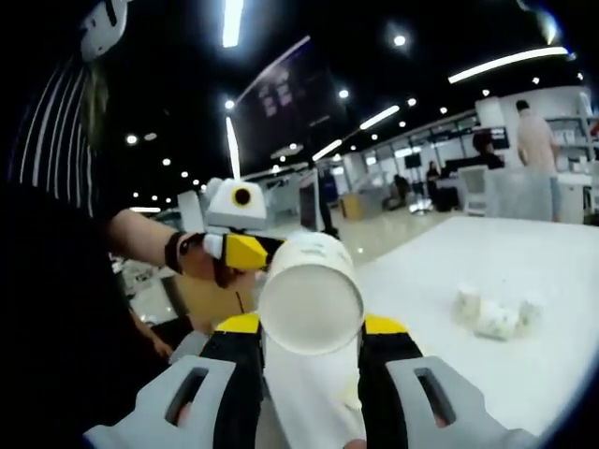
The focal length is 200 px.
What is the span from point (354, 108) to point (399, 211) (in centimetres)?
295.5

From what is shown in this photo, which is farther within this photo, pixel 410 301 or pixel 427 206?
pixel 427 206

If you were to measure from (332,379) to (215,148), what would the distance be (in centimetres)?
478.5

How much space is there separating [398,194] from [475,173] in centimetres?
356.2

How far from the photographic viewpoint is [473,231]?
2.277 feet

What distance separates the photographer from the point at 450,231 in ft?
2.61

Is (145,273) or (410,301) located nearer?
(410,301)

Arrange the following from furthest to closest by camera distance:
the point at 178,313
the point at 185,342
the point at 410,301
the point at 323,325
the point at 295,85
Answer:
the point at 178,313
the point at 295,85
the point at 410,301
the point at 185,342
the point at 323,325

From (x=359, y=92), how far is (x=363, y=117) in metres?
1.22

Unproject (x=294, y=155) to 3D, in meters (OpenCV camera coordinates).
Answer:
(-0.489, -2.286, 5.998)

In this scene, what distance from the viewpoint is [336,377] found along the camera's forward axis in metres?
0.28

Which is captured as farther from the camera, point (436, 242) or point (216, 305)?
point (216, 305)

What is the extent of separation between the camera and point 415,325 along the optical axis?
0.35 m

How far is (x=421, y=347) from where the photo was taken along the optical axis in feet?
0.93

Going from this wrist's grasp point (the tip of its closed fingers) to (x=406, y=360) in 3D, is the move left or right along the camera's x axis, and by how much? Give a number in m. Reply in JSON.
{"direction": "right", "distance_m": 0.025}

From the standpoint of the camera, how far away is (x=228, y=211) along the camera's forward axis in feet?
0.76

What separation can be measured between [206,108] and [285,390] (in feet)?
11.57

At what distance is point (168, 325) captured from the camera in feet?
2.37

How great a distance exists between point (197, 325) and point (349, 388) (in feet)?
2.94

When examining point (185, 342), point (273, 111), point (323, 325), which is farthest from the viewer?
point (273, 111)

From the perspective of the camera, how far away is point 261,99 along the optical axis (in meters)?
0.67

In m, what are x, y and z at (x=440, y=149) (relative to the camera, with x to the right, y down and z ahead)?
(3.465, -2.093, 4.152)

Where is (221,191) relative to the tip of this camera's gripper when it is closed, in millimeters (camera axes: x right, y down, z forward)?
(-125, -102, 107)

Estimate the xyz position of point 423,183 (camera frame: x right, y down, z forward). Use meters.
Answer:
(2.891, -1.123, 4.387)

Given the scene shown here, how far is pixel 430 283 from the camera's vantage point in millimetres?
481

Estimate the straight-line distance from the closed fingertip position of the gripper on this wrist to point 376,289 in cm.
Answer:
48.7

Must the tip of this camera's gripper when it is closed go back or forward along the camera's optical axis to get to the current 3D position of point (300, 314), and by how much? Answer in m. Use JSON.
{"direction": "back", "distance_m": 0.039}
